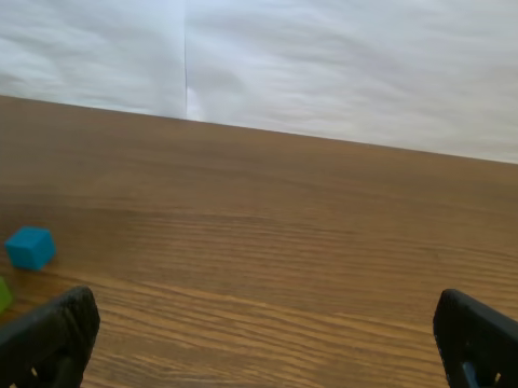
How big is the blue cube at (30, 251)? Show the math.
True size ≈ 3.9 cm
Edge pixels: (30, 226), (30, 268)
Apparent size = 268 - 226 = 42 px
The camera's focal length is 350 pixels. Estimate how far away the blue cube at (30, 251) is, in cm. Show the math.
Depth = focal length · true size / apparent size = 350 · 3.9 / 42 = 32.5 cm
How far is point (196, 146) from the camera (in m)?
0.559
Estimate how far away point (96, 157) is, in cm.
50.4
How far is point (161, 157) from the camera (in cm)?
52.0
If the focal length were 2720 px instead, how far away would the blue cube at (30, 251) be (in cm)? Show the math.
Depth = focal length · true size / apparent size = 2720 · 3.9 / 42 = 252.6 cm
